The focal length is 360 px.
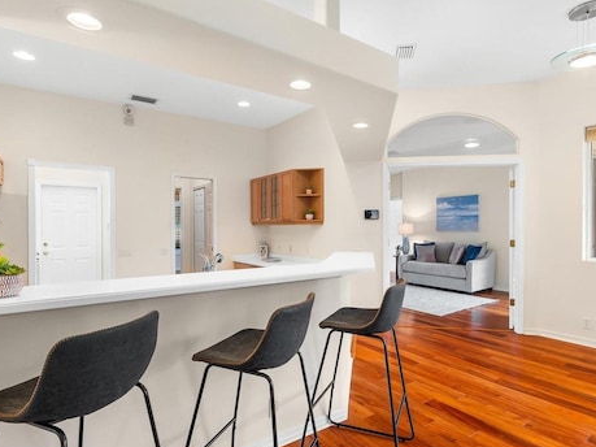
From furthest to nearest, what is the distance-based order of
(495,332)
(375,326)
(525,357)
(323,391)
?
(495,332)
(525,357)
(323,391)
(375,326)

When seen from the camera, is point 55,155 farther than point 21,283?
Yes

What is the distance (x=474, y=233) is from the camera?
709cm

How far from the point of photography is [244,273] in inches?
79.3

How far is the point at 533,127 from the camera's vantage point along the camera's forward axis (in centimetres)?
393

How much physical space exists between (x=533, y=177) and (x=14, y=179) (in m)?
5.71

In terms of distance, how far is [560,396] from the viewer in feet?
8.43

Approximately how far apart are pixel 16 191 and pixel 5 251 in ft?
2.16

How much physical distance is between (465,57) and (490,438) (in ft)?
10.3

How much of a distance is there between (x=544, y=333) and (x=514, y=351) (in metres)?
0.71

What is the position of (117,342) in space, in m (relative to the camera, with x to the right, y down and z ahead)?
(-0.56, 0.37, 1.16)

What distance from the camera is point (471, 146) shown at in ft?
19.5

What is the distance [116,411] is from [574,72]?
476 cm

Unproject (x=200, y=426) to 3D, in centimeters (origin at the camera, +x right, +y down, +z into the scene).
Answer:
(-48, 101, 185)

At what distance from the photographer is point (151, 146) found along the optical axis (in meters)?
4.96

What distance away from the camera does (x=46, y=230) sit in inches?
193

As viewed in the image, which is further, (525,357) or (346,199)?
(346,199)

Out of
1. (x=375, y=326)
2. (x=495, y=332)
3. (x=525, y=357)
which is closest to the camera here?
(x=375, y=326)

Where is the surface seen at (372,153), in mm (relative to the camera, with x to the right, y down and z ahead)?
(763, -710, 3692)

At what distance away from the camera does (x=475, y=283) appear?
20.4 feet

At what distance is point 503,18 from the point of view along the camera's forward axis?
9.02 feet

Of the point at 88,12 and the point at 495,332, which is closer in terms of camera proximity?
the point at 88,12

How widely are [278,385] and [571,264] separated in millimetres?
3417
